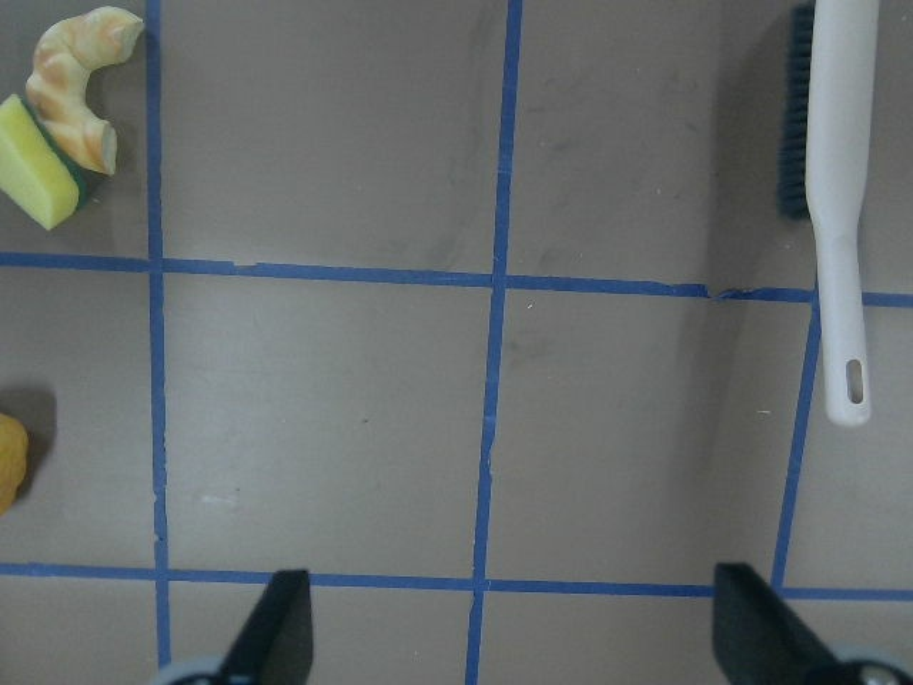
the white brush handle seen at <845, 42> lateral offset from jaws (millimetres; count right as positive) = 233
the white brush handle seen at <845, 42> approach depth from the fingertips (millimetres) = 279
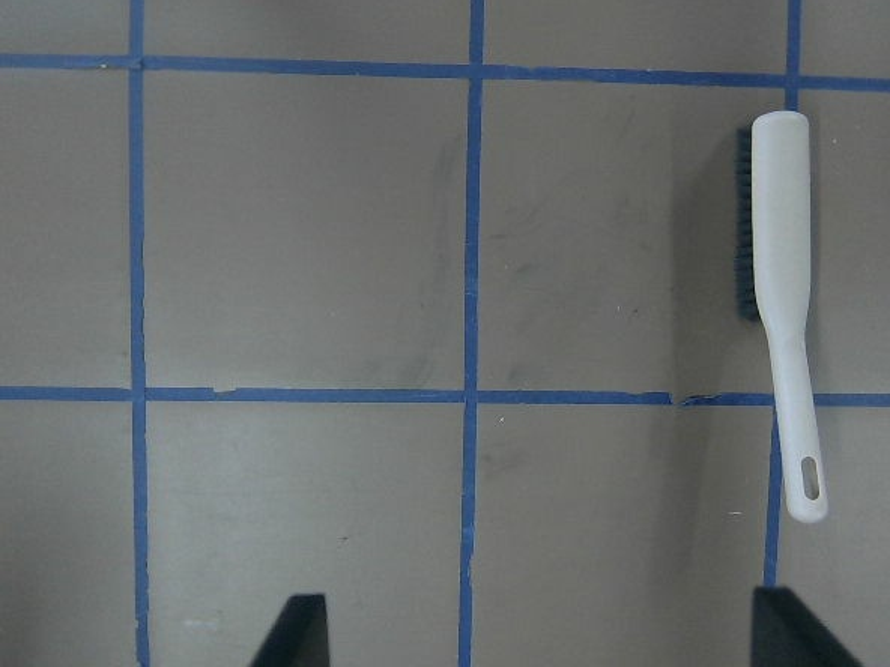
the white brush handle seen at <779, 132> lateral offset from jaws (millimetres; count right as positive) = 193
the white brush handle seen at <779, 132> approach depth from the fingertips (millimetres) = 341
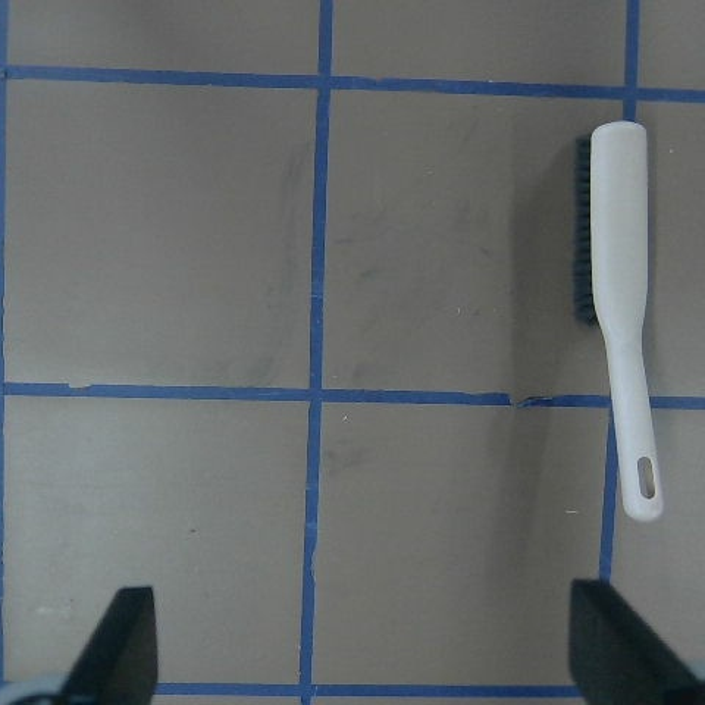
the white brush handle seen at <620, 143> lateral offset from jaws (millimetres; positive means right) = 211
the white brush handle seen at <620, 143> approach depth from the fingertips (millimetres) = 344
